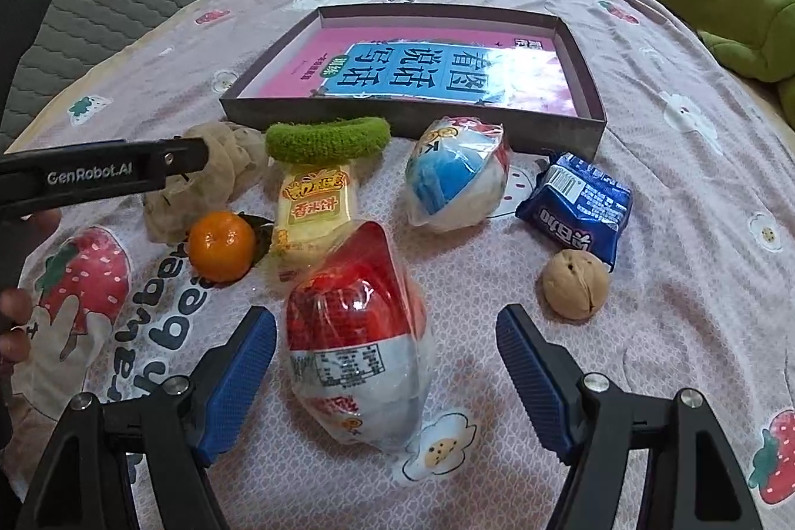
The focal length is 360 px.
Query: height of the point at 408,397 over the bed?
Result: Roughly 3.7 cm.
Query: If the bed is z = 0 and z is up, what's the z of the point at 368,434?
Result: Roughly 3.0 cm.
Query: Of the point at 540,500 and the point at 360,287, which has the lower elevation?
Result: The point at 540,500.
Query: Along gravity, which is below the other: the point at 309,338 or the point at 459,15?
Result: The point at 459,15.
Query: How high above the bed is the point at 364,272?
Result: Roughly 5.6 cm.
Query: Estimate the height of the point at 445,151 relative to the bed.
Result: Roughly 4.5 cm.
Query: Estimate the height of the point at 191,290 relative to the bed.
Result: Roughly 0.0 cm.
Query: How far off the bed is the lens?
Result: Roughly 14.7 cm.
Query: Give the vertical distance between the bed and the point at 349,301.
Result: Roughly 5.5 cm.
